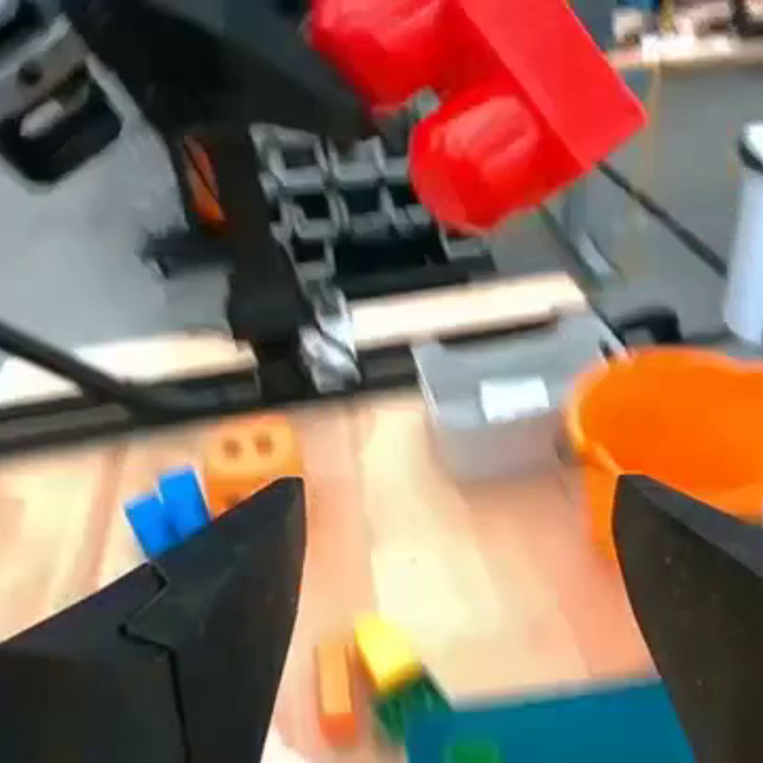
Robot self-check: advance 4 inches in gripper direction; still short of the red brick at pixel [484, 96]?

no

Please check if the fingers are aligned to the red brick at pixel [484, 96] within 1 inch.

no

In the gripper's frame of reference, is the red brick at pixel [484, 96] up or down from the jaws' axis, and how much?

2.4 inches up

